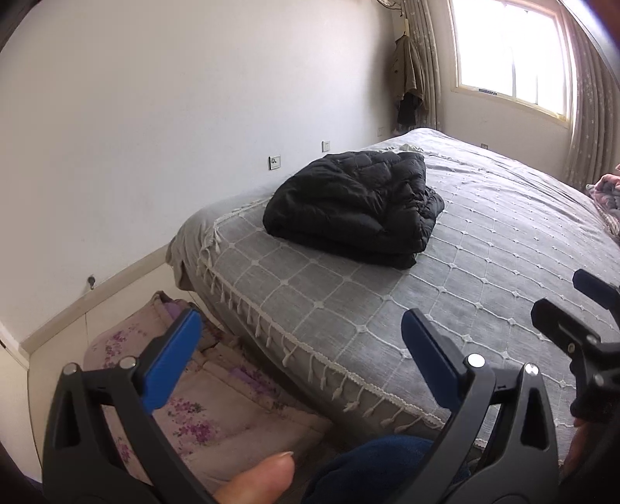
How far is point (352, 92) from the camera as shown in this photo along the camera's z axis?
4.993ft

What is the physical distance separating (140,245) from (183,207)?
273 millimetres

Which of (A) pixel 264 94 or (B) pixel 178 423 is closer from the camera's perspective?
(B) pixel 178 423

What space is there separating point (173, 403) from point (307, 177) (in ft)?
1.43

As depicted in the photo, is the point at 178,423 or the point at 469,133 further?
the point at 469,133

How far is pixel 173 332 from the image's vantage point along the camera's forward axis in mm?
82

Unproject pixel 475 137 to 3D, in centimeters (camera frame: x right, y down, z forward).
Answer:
(182.7, -112.8, 180.4)

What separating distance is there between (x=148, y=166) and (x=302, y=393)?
38.71 inches

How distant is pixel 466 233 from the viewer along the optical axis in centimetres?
40.5

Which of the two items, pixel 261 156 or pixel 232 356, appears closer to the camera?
pixel 232 356

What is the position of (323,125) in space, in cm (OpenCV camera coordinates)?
(15.2, -80.9, 145.2)

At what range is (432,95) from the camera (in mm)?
1770

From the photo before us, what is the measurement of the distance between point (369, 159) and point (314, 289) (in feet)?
0.93

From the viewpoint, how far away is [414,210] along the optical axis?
31.7 centimetres

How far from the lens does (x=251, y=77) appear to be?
96.3cm

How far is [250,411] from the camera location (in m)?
0.26

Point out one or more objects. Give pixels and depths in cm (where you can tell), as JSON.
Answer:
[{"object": "floral quilt", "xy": [186, 403], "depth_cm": 25.8}, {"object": "white wall", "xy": [174, 116], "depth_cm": 80.0}, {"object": "grey bed cover", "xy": [484, 248], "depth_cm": 36.2}, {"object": "window", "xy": [515, 54]}]

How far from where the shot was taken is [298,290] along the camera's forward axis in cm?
34.0
